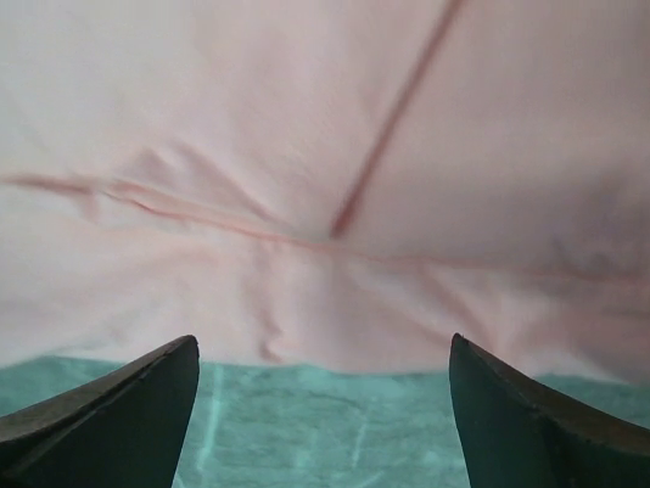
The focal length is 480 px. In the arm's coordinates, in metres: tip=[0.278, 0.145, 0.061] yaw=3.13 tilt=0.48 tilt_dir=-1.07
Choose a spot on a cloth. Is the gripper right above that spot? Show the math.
Cloth: pixel (337, 185)
Going straight down, the gripper lands at: (359, 280)
Offset right in the picture ≈ -0.008 m
Offset up in the picture ≈ 0.039 m
Picture right, in the arm's axes = (cos(yaw), sin(yaw)) = (cos(3.13), sin(3.13)) = (-1.000, 0.012)
Picture up, in the arm's axes = (-sin(yaw), cos(yaw)) = (-0.012, -1.000)
Move = offset right × picture right + offset up × picture up = -0.008 × (-1.000, 0.012) + 0.039 × (-0.012, -1.000) = (0.008, -0.039) m
Target = tip + move = (0.278, 0.145) + (0.008, -0.039) = (0.286, 0.106) m
Length of the move = √(0.008² + (-0.039)²) = 0.040 m
Lined up (within 0.02 m)? 0.040 ≥ 0.02, so no
